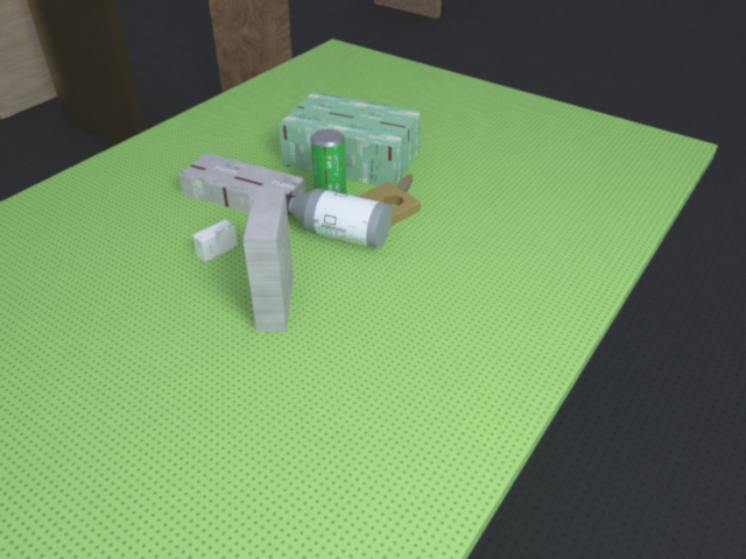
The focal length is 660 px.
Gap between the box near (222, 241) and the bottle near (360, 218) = 8 centimetres
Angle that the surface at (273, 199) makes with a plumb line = 90 degrees
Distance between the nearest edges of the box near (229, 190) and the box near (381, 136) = 8 centimetres
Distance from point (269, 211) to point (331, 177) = 24 centimetres
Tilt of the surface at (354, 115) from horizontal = 0 degrees
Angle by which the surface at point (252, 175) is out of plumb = 90 degrees
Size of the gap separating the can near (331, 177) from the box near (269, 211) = 16 centimetres
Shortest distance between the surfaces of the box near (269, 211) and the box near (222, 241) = 9 centimetres
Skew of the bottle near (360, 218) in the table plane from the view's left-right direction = 22 degrees
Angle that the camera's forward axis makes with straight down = 50 degrees
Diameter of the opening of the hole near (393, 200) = 3 centimetres
